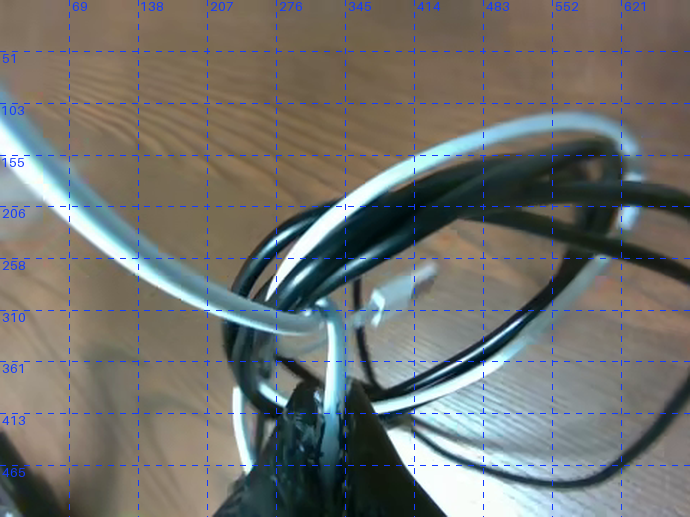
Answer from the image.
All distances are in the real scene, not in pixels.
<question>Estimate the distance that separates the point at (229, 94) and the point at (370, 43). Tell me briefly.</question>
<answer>They're about 135 millimetres apart.</answer>
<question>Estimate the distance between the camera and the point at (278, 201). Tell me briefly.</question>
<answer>The camera is 350 millimetres from the point at (278, 201).</answer>
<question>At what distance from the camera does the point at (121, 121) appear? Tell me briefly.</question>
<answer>About 472 millimetres.</answer>
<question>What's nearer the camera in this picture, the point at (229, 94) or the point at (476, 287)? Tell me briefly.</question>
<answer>The point at (476, 287) sits closer.</answer>
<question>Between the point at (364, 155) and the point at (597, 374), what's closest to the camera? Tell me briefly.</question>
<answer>The point at (597, 374) is nearer.</answer>
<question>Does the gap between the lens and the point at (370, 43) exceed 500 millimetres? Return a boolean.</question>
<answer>False</answer>
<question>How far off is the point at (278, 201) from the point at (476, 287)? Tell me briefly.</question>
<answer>My estimate is 160 millimetres.</answer>
